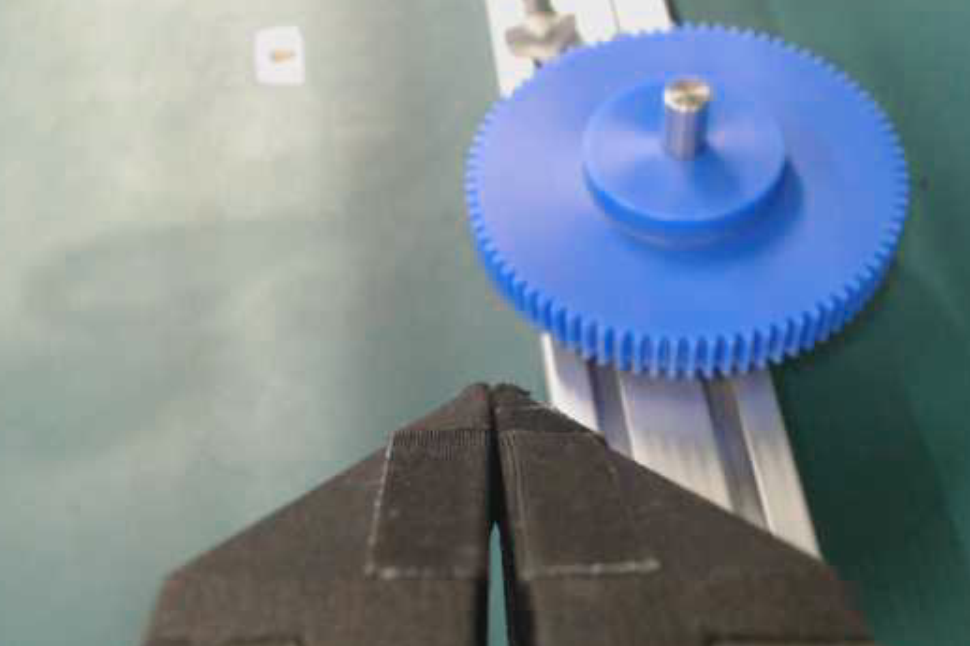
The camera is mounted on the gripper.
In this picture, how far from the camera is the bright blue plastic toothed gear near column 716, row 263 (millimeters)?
322 mm
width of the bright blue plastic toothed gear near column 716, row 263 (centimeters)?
11.9 cm
